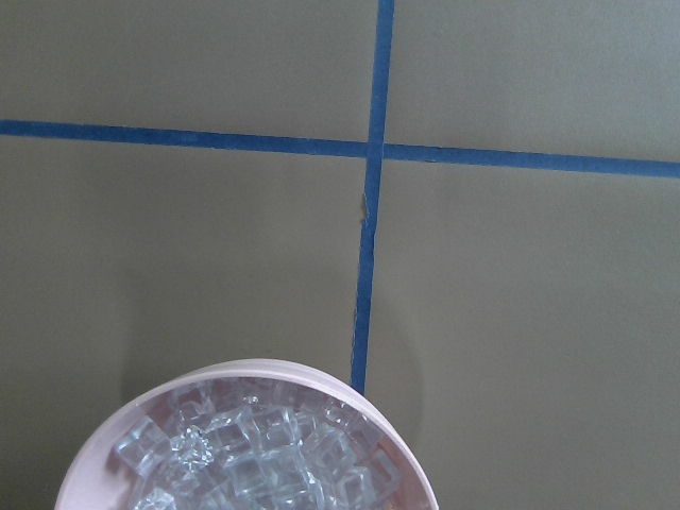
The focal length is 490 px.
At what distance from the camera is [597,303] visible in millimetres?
335

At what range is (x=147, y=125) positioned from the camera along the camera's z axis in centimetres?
32.0

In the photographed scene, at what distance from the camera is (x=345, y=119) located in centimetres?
32.0

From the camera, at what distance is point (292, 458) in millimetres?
281

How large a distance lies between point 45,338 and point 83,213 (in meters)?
0.09

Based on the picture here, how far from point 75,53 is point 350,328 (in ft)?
0.83

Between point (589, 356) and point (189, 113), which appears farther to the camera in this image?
point (589, 356)

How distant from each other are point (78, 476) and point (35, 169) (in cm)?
19.7

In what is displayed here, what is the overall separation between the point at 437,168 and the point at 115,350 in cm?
25.2

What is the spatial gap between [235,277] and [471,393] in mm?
182

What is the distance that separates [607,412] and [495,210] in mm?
165

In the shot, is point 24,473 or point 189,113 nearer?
point 189,113

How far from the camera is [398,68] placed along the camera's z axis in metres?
0.32

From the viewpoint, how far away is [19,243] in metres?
0.33

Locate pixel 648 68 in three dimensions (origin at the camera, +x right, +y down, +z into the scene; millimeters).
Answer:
(199, -120, 316)

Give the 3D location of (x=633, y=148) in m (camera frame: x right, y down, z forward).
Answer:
(0.192, -0.069, 0.322)

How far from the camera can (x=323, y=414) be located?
277mm

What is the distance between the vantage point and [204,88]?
318mm

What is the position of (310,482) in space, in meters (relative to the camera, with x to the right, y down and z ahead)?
(-0.018, 0.132, 0.281)

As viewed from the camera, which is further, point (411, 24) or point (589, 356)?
point (589, 356)

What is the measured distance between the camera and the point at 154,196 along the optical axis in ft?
1.07
